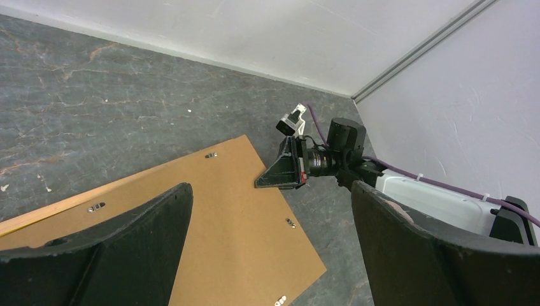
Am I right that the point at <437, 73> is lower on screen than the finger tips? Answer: no
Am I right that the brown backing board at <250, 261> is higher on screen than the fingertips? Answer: no
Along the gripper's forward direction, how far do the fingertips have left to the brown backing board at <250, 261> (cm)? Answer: 7.0 cm
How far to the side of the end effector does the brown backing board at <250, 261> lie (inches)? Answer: left 1.5 in
